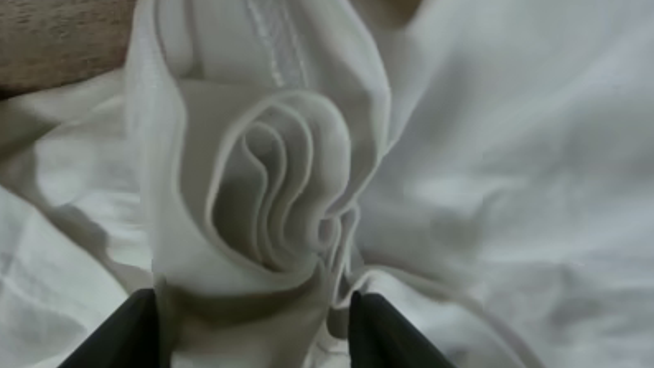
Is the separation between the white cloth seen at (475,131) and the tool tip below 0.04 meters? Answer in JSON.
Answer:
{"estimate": false}
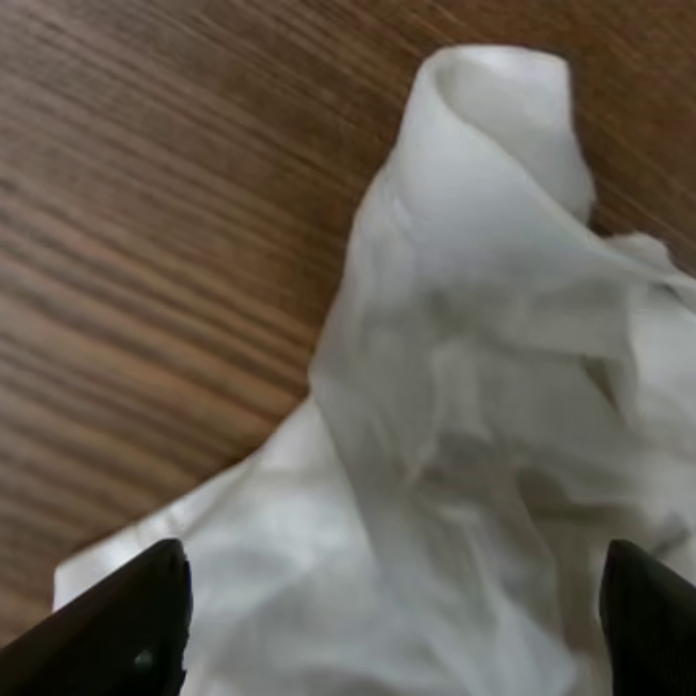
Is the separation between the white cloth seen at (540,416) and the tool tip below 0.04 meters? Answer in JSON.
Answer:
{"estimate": false}
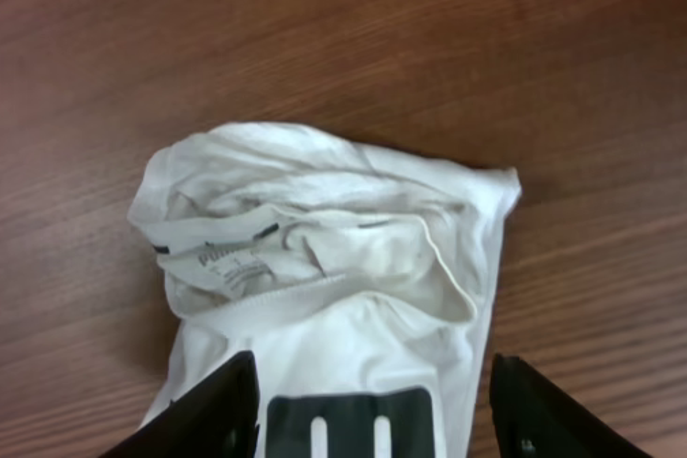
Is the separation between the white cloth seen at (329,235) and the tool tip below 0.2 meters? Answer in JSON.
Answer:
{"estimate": true}
